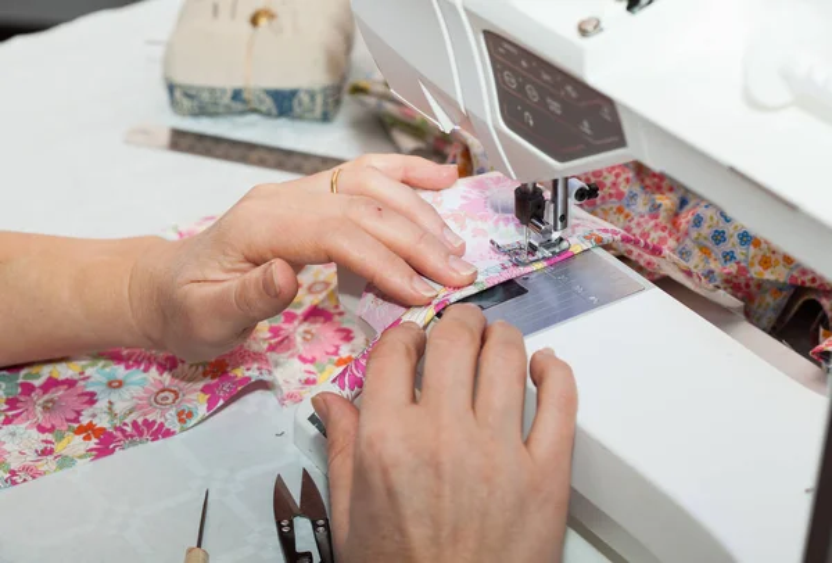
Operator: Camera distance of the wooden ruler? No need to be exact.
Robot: 1191 mm, roughly.
